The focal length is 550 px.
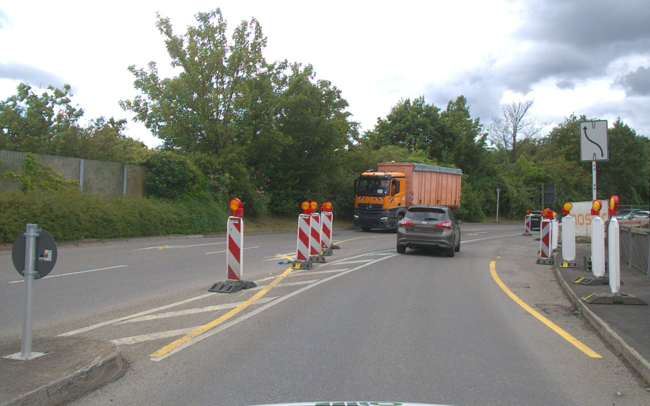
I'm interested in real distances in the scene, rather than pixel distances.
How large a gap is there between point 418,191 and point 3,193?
21.6m

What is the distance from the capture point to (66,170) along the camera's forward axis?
18209mm

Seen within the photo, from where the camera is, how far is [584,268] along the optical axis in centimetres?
1252

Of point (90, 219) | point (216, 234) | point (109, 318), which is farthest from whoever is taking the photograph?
point (216, 234)

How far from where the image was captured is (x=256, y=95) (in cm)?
2720

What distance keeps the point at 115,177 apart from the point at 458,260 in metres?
12.7

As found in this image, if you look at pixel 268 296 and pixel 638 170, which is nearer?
pixel 268 296

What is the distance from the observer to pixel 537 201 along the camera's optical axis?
55.0 m

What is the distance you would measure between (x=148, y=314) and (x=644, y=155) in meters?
67.5

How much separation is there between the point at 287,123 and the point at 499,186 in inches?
1060

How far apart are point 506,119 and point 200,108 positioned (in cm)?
4478

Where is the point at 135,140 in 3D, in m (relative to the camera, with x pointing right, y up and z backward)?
(-8.75, 2.55, -24.56)

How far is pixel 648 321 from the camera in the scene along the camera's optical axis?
6.53 meters

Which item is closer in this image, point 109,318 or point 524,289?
point 109,318

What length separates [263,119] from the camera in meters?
28.8

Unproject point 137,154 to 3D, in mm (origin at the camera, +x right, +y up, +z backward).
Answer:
(-7708, 1715, -21857)

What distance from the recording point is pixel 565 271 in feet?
39.0

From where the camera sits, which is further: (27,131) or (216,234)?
(216,234)

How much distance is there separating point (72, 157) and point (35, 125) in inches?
60.5

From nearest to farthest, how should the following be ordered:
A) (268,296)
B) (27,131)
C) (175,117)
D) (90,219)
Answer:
(268,296), (90,219), (27,131), (175,117)

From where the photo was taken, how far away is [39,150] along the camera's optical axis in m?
17.6

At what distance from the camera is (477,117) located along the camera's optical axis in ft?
167

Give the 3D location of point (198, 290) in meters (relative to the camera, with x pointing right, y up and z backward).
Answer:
(-2.12, -1.39, -8.75)
